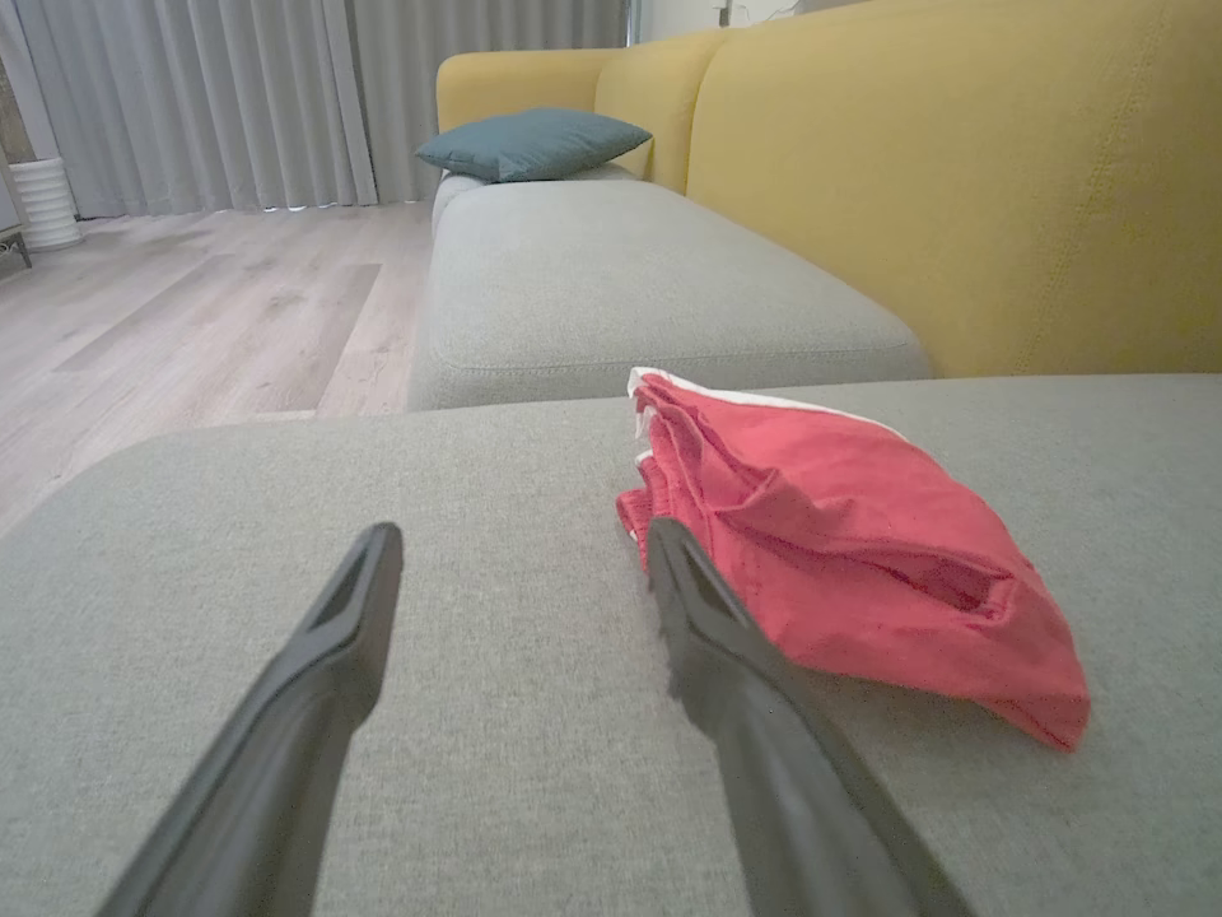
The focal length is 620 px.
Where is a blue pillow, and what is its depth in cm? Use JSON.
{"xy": [540, 144], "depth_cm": 155.8}
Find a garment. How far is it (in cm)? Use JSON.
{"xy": [868, 558], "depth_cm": 20.1}
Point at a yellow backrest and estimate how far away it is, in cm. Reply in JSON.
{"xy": [1038, 163], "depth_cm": 55.6}
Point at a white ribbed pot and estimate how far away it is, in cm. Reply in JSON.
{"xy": [42, 176], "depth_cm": 262.6}
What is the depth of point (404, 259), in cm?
239.4
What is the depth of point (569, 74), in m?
2.47
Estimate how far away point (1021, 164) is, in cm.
57.3
